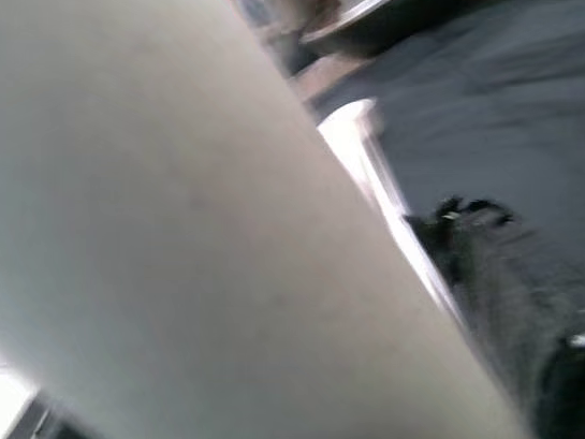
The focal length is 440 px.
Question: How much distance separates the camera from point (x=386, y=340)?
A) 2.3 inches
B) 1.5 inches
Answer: A)

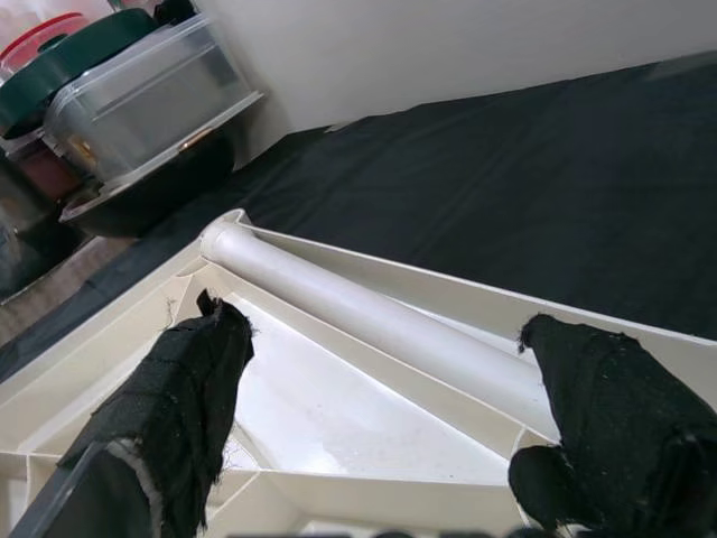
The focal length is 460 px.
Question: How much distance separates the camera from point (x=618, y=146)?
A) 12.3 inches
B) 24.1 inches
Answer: A)

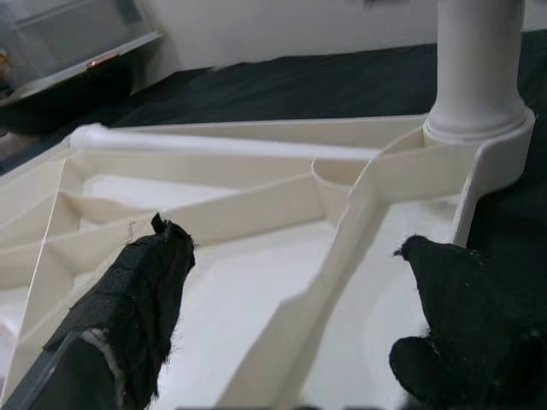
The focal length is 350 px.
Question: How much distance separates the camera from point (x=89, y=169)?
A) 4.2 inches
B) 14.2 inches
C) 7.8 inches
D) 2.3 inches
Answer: B)

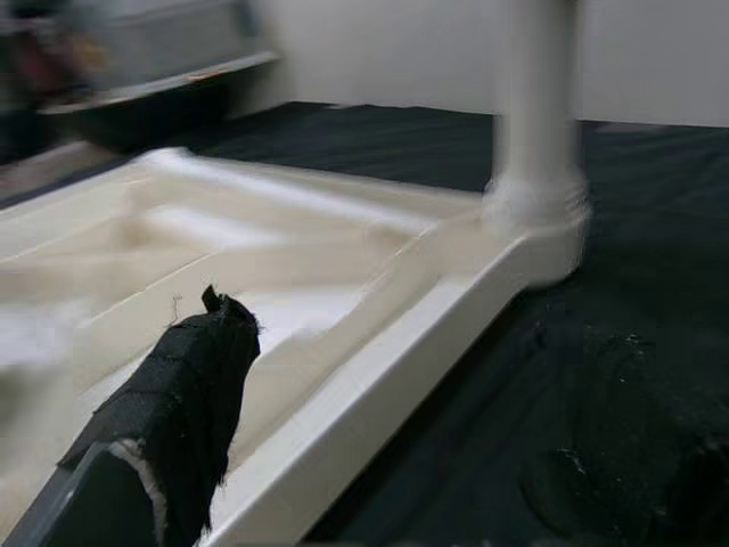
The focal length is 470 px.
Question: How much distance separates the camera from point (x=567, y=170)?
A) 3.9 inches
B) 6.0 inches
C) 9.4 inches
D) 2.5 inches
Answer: C)

